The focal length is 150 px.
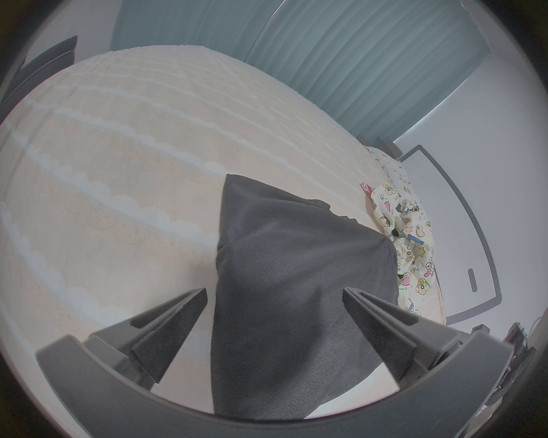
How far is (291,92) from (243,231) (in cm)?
94.7

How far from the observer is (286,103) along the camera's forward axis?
454 millimetres

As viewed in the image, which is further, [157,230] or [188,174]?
[188,174]

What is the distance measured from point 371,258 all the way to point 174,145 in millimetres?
297

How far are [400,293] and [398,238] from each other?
5.17 inches

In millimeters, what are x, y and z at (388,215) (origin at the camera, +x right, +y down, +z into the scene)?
(287, -10, 311)

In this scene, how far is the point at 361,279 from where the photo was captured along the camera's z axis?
0.164 m

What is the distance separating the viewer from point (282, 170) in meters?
0.213

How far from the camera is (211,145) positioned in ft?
0.531

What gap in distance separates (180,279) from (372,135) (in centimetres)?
199.5

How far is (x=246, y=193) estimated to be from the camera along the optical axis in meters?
0.139

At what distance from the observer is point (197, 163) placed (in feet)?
0.459

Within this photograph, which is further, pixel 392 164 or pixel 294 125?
pixel 392 164

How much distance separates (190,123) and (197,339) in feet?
0.767

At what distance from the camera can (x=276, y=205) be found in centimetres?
14.4

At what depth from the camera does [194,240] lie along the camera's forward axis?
0.349 feet

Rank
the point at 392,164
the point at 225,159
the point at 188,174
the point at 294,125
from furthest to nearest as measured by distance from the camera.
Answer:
the point at 392,164, the point at 294,125, the point at 225,159, the point at 188,174

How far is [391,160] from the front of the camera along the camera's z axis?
103.3 cm

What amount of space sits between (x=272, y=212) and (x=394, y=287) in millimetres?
256

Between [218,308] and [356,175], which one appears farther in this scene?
[356,175]

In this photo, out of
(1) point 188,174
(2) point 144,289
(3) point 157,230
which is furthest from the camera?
(1) point 188,174

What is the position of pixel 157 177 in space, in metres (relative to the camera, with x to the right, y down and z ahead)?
(-0.104, -0.037, 0.110)

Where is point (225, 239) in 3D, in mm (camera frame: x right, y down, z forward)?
(-38, 17, 116)
